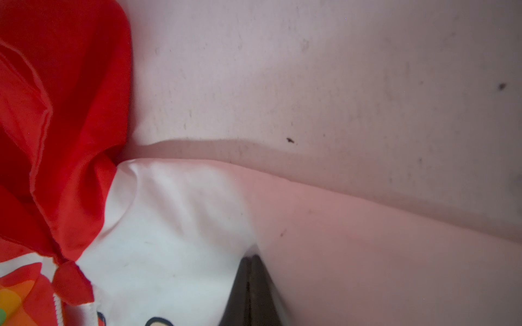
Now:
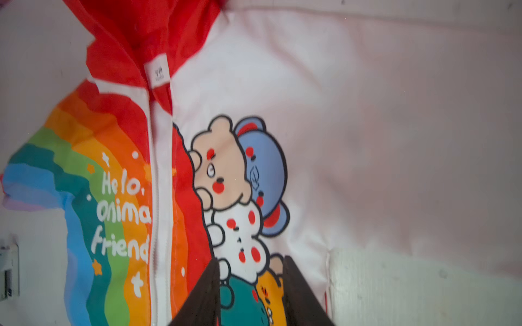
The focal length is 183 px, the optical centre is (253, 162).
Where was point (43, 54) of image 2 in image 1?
out of view
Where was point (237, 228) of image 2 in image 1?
out of view
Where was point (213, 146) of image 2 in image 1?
out of view
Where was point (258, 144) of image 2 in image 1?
out of view
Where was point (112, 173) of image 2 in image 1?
out of view
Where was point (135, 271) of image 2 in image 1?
out of view
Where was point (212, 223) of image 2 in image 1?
out of view
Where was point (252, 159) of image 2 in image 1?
out of view
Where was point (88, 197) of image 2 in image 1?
out of view
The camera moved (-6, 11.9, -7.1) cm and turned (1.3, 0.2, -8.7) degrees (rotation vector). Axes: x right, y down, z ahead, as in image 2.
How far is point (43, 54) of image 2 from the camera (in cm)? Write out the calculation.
In image 1: out of view, so can't triangulate
Depth ≈ 36.3 cm
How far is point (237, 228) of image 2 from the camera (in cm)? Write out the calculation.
In image 1: out of view, so can't triangulate
Depth ≈ 18.4 cm
